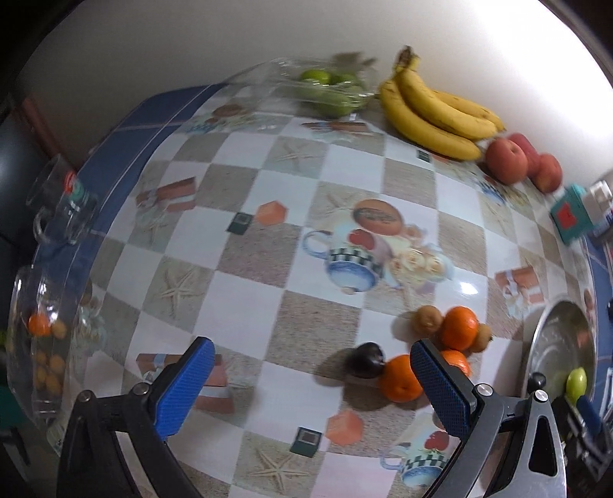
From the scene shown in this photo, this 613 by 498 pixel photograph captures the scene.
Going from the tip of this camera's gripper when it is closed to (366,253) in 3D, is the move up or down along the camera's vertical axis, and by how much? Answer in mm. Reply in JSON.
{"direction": "up", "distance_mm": 50}

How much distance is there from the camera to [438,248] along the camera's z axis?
209mm

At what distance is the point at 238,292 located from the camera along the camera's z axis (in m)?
0.194

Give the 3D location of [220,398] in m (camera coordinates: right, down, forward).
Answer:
(-0.072, 0.103, 0.160)

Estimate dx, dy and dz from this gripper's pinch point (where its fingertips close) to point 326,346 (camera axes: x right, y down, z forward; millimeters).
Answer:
(13, 25, 48)

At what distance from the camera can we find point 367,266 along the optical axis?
202 millimetres

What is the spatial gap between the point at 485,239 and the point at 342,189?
6.85 inches

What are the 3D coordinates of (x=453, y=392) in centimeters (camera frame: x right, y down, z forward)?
(5.2, 4.5, 6.7)

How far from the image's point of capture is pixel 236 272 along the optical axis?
20.0 centimetres

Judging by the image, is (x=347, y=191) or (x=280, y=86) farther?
(x=280, y=86)

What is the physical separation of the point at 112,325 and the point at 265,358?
0.172 meters

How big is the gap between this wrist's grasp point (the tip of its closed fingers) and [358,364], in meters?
0.050

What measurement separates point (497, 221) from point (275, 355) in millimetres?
296

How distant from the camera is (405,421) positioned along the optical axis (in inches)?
6.02

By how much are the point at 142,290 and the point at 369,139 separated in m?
0.318

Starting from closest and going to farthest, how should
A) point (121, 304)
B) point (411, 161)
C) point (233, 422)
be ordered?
1. point (233, 422)
2. point (121, 304)
3. point (411, 161)

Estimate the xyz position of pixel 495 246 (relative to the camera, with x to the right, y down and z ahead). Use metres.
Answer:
(0.214, -0.028, 0.211)

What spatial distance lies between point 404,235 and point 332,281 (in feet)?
0.281

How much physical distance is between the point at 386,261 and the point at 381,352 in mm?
84

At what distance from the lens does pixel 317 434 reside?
150mm

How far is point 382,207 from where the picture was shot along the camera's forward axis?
0.737 feet

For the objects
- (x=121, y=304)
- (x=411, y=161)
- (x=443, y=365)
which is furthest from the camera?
(x=411, y=161)

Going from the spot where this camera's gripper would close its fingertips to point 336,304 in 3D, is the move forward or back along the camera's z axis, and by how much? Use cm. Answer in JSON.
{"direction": "forward", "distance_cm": 6.0}

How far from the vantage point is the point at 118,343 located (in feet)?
0.556

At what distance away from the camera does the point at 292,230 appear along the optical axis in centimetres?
21.5

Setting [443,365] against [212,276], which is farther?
[212,276]

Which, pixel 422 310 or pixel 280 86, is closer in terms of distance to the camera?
pixel 422 310
